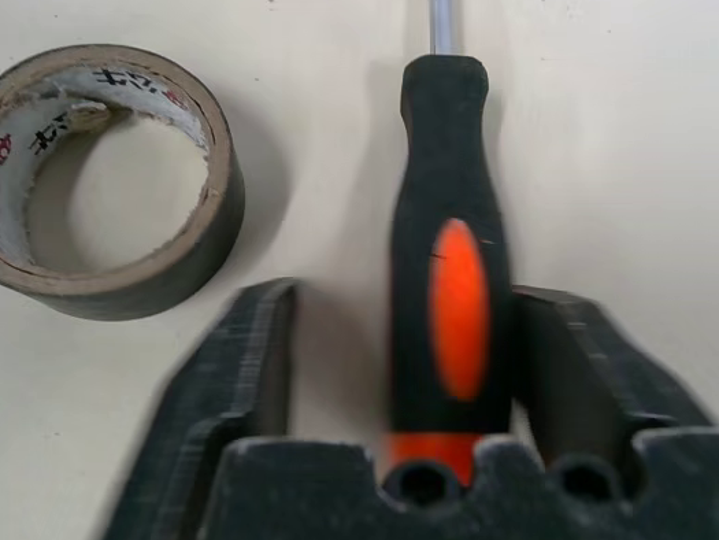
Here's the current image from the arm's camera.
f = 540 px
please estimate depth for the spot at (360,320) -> Approx. 10.9 cm.
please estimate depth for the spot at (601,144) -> Approx. 12.0 cm.
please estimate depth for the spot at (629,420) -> Approx. 6.4 cm.
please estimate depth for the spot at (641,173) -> Approx. 11.9 cm.
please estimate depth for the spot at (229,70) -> Approx. 12.3 cm.
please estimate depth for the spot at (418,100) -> Approx. 10.9 cm.
